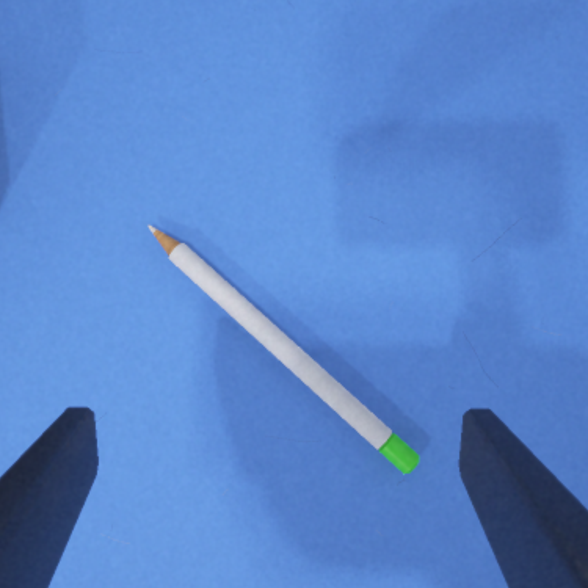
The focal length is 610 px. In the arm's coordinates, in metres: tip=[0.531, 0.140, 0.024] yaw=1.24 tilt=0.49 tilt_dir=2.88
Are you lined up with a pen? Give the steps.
Pen: at (290, 355)
Spot straight below the gripper: (287, 417)
Gap right in the picture: about 0.001 m
Gap up in the picture: about 0.022 m
Picture right, in the arm's axes = (cos(yaw), sin(yaw)) = (cos(1.24), sin(1.24)) = (0.325, 0.946)
Picture up, in the arm's axes = (-sin(yaw), cos(yaw)) = (-0.946, 0.325)
Move = gap right * picture right + gap up * picture up = 0.001 * (0.325, 0.946) + 0.022 * (-0.946, 0.325) = (-0.020, 0.008) m
New position = tip + move = (0.531, 0.140) + (-0.020, 0.008) = (0.511, 0.148) m
Length of the move = sqrt((-0.020)^2 + 0.008^2) = 0.022 m
Lined up (within 0.02 m)? 0.022 >= 0.02, so no
